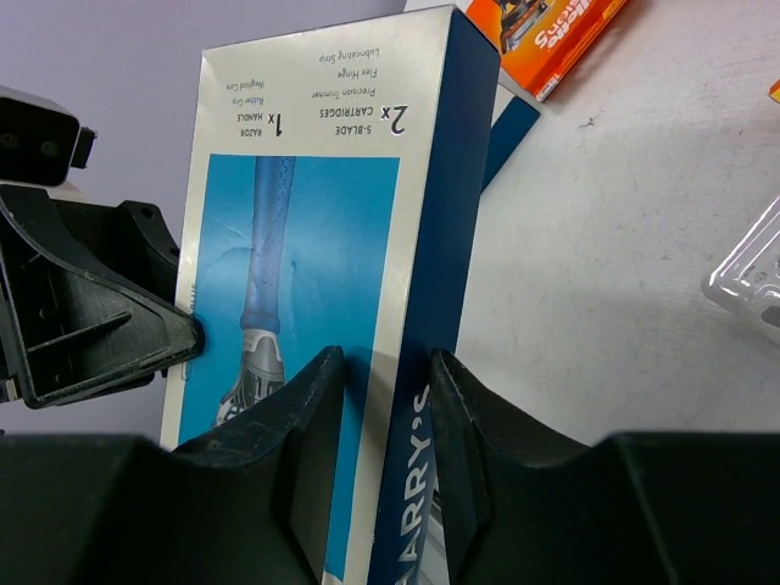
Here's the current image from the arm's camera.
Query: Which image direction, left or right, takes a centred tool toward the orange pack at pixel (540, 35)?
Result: Right.
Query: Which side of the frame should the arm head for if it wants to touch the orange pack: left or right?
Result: Right.
